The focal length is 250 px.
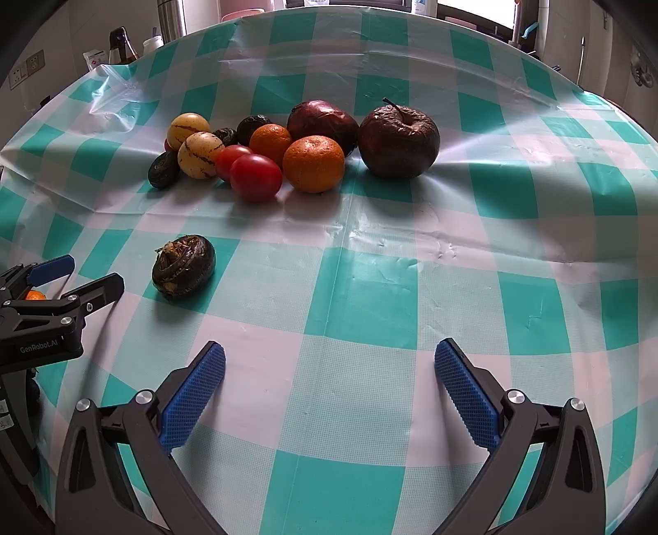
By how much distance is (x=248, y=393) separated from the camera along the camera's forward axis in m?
0.104

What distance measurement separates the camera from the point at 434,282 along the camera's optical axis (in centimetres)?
13.8

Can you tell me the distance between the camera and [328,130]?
175mm

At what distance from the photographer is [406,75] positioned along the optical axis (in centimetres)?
20.4

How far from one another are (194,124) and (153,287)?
0.535 feet

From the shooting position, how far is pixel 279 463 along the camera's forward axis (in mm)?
85

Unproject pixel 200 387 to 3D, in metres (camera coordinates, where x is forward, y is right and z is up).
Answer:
(0.083, -0.052, -0.045)

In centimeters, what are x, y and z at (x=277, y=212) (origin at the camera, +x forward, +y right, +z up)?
(17.5, -3.8, 4.3)

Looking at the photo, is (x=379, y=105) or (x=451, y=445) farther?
(x=379, y=105)

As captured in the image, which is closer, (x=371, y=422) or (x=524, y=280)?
(x=371, y=422)

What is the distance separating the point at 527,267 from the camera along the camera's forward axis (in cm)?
14.1

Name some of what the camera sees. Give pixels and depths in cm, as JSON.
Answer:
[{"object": "wrinkled dark apple", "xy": [398, 139], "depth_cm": 15.8}]

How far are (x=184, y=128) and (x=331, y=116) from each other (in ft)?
0.465

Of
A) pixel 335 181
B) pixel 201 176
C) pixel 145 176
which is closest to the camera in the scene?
pixel 335 181

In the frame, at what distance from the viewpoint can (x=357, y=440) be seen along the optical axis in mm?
91

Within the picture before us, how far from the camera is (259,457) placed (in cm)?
8.6

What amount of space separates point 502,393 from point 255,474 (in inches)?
4.11

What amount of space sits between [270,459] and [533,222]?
0.236m
